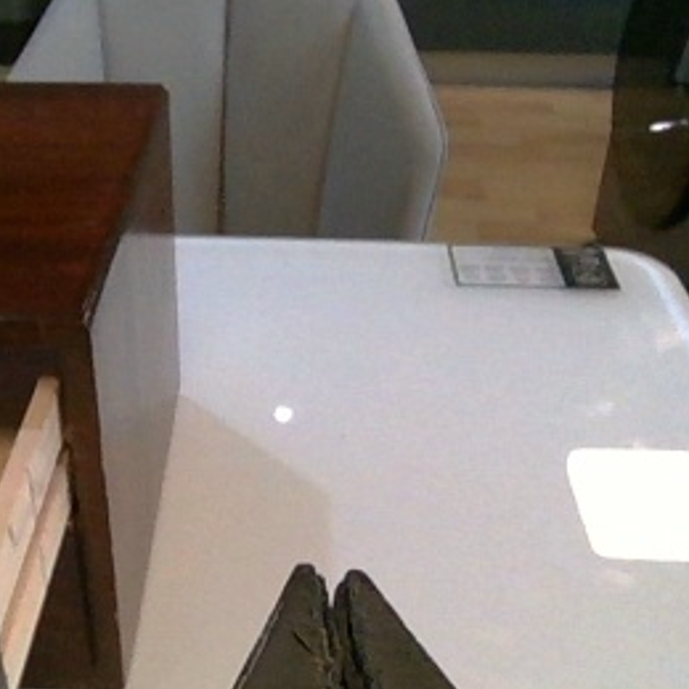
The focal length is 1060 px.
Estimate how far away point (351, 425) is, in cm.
70.6
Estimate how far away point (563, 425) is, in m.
0.711
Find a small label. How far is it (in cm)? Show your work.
Position in the image: (478, 263)
Opposite edges: (451, 266), (608, 266)
Size in the image = 608 - 451 = 157 px
Physical size: about 13.3 cm
Distance from the camera = focal length * physical size / size in the image = 1060 * 13.3 / 157 = 89.8 cm
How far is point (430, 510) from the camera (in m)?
0.637
